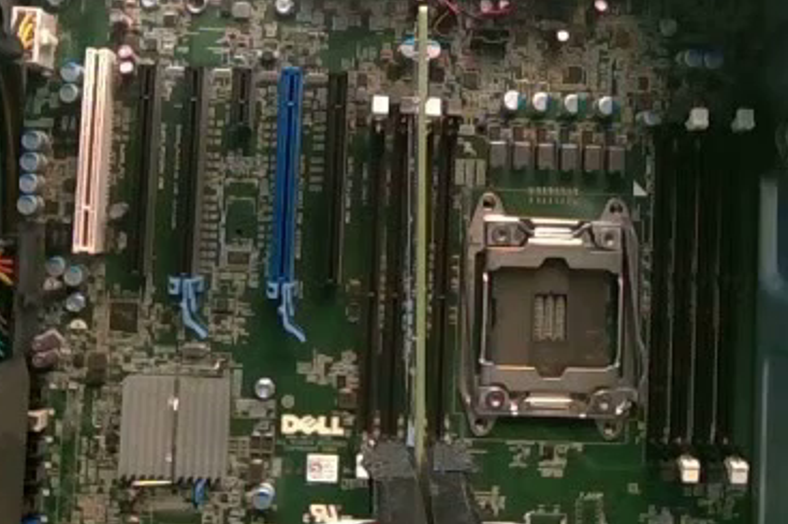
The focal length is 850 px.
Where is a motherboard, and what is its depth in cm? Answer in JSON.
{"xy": [224, 187], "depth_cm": 36.7}
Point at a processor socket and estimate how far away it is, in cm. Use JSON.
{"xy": [548, 318], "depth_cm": 36.5}
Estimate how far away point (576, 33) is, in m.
0.376
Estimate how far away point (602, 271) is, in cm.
36.6
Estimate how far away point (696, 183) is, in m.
0.372
